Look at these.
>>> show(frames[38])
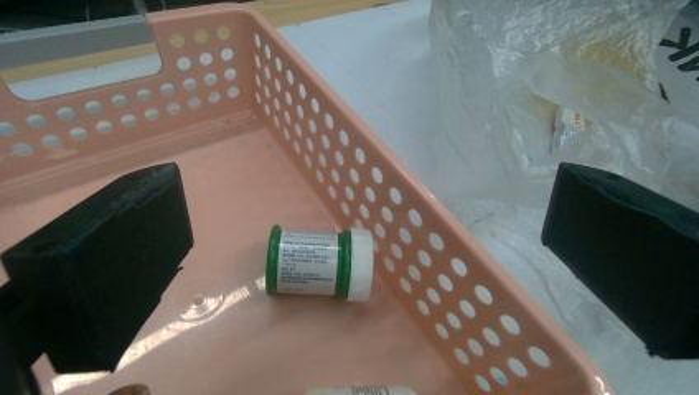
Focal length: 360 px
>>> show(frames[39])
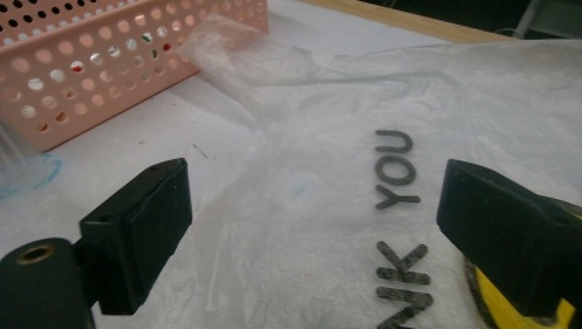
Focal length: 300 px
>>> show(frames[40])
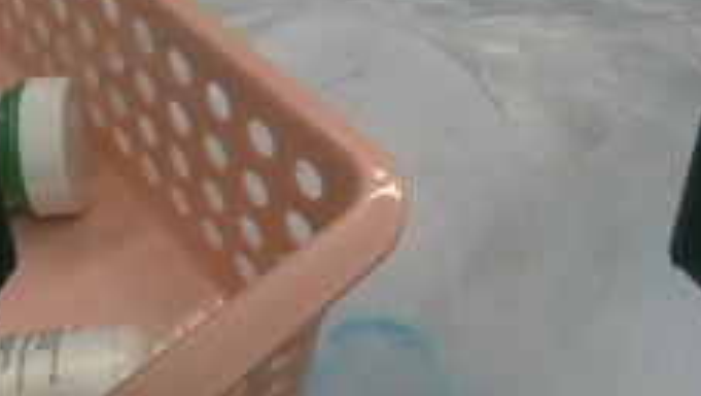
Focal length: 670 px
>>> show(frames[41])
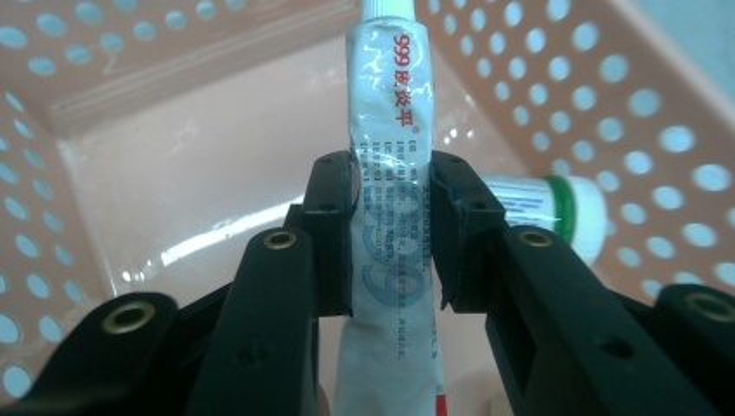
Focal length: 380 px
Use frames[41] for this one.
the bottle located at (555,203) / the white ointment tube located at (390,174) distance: 0.080 meters
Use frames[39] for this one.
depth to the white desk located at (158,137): 0.245 meters
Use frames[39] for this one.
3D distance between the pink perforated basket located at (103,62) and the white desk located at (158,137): 0.072 meters
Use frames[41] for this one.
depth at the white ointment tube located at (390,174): 0.091 meters
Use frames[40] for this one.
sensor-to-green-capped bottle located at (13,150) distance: 0.174 meters
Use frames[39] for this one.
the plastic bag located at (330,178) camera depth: 0.203 meters
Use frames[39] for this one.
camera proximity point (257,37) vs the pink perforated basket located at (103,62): the pink perforated basket located at (103,62)
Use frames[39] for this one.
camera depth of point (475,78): 0.256 meters
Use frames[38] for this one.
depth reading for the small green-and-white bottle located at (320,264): 0.182 meters
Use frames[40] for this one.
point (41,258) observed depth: 0.192 meters
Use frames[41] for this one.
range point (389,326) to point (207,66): 0.167 meters
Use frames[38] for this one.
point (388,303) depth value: 0.211 meters
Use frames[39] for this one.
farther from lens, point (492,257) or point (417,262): point (417,262)
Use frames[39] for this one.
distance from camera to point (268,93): 0.272 meters
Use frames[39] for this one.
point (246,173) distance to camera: 0.212 meters
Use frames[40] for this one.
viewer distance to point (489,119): 0.261 meters
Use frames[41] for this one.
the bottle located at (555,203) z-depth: 0.139 meters
